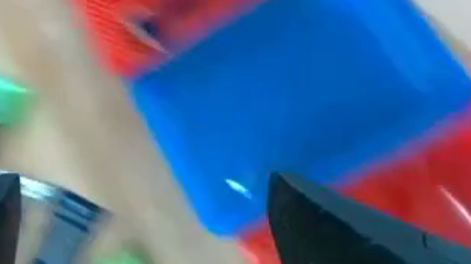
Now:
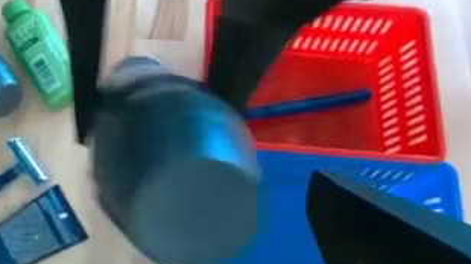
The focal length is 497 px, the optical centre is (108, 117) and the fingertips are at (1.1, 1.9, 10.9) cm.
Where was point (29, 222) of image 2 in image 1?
[61, 236]
